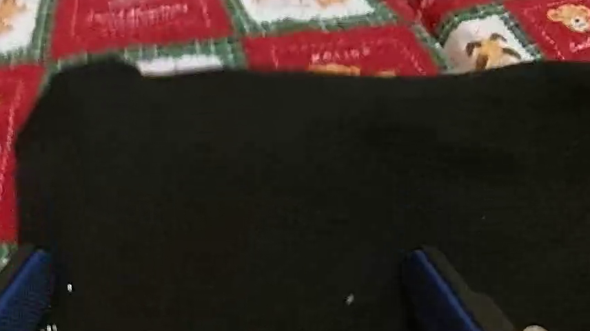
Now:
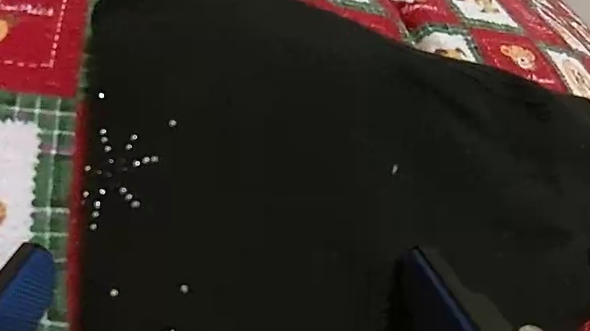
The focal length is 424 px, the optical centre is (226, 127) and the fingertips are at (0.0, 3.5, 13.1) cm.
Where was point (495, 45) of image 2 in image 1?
[541, 13]
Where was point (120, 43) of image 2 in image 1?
[35, 184]
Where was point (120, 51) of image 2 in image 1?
[36, 194]
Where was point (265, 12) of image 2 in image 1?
[188, 105]
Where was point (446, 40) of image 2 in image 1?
[479, 28]
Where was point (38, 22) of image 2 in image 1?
out of view
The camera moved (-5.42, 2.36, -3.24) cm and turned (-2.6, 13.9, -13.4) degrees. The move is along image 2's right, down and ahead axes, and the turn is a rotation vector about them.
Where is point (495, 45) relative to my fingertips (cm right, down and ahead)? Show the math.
Same point in image 1: (541, 13)
Lens distortion: too large to triangulate
Estimated depth ~ 27.2 cm
Right of the camera ~ 20.6 cm
Down from the camera ~ -6.2 cm
From the fingertips = (right, down, depth) - fingertips = (20.6, -6.2, 27.2) - (0.0, 3.5, 13.1) = (20.6, -9.7, 14.1) cm
Between the fingers? no
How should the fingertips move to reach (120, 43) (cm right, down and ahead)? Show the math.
Same point in image 1: (35, 184)
Lens distortion: large, but it has little effect on this depth
With the camera's turn undone = (35, 184) rotated by (2.6, -13.9, 13.4) degrees = (-113, 106)
Shift in x = -113 - 120 = -233 px
Pixels from centre = -113 - 226 = -339 px
Depth = (focal length * move right - pixels from centre * move ahead) / shift = (424 * (-5.42) - (-339) * (-3.24)) / (-233) = (-2298.08 - 1098.36) / (-233) = -3396.44 / (-233) = 14.6 cm
Right of the camera ~ -3.8 cm
Down from the camera ~ -3.0 cm
From the fingertips = (right, down, depth) - fingertips = (-3.8, -3.0, 14.6) - (0.0, 3.5, 13.1) = (-3.8, -6.5, 1.5) cm
Between the fingers? no
